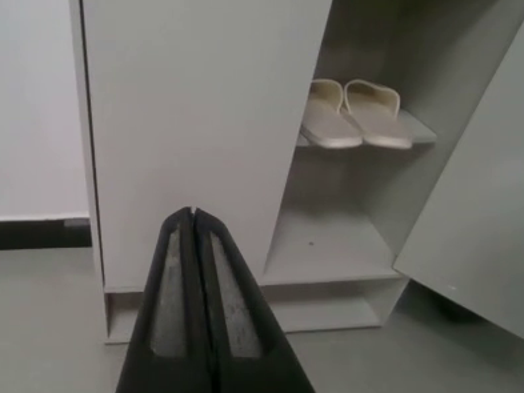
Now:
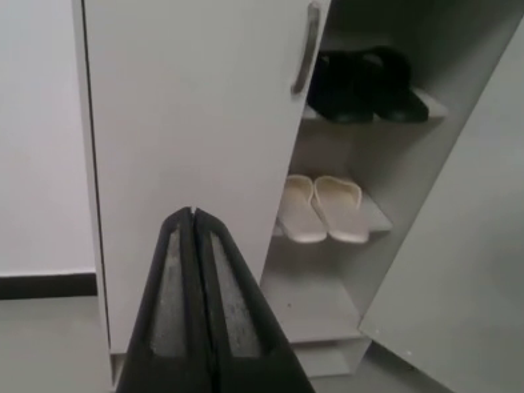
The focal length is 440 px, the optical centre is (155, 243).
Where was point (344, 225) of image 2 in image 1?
[383, 130]
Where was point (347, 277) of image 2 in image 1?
[376, 213]
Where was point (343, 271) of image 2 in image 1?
[371, 206]
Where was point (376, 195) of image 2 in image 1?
[414, 106]
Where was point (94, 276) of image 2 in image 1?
[88, 226]
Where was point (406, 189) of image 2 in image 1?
[454, 87]
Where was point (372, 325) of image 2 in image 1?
[410, 262]
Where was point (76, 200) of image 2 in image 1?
[66, 125]
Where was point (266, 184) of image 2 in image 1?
[295, 50]
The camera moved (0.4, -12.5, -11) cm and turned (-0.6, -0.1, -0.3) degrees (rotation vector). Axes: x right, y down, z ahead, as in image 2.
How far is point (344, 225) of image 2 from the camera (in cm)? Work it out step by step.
In image 1: (383, 130)
Lens distortion: small
Corrected for the turn = (383, 130) rotated by (0.6, 0.1, 0.3) degrees = (385, 126)
Shift in y = 126 - 225 = -99 px
Pixels from centre = 126 - 243 = -117 px
Depth = (focal length * move down - pixels from centre * move ahead) / shift = (440 * (-12.5) - (-117) * (-11)) / (-99) = (-5500 - 1287) / (-99) = -6787 / (-99) = 68.6 cm
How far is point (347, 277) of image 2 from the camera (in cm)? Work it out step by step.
In image 1: (376, 213)
Lens distortion: small
Corrected for the turn = (376, 213) rotated by (0.6, 0.1, 0.3) degrees = (377, 210)
Shift in y = 210 - 277 = -67 px
Pixels from centre = 210 - 243 = -33 px
Depth = (focal length * move down - pixels from centre * move ahead) / shift = (440 * (-12.5) - (-33) * (-11)) / (-67) = (-5500 - 363) / (-67) = -5863 / (-67) = 87.5 cm
